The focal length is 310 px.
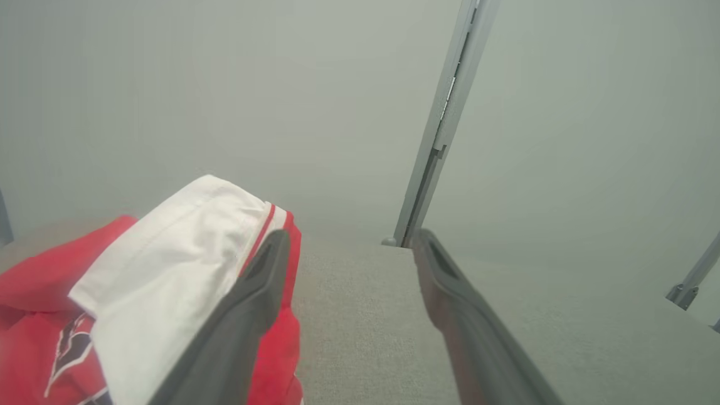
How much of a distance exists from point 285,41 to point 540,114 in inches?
22.65

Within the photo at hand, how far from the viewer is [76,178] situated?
25.26 inches

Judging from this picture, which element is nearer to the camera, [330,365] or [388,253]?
[330,365]

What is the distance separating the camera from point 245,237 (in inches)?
7.68

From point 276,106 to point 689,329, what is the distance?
0.796 m

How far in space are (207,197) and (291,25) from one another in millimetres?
500

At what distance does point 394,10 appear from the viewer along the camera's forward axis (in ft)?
1.908

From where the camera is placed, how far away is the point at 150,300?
0.540ft

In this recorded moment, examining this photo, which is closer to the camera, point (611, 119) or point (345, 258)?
point (345, 258)

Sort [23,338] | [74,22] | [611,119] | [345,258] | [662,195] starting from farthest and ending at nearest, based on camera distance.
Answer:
[662,195] > [611,119] > [74,22] > [345,258] > [23,338]

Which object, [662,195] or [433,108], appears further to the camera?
[662,195]

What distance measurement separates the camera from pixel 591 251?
2.863 feet

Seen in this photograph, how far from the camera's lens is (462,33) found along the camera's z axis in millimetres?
612

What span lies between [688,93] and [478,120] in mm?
530

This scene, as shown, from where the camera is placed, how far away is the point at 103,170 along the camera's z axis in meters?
0.643

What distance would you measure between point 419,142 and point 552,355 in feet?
1.583

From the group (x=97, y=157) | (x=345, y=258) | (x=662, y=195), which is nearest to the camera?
(x=345, y=258)

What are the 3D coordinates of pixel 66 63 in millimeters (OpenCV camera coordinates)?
(-561, -267, 548)

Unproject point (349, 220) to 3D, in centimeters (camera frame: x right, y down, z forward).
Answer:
(-2.6, 4.4, 75.9)

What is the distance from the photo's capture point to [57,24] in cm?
52.0

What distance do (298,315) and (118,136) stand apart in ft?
1.961

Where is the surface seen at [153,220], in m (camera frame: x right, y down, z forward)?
(-0.125, 0.011, 0.185)

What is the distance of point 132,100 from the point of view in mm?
592
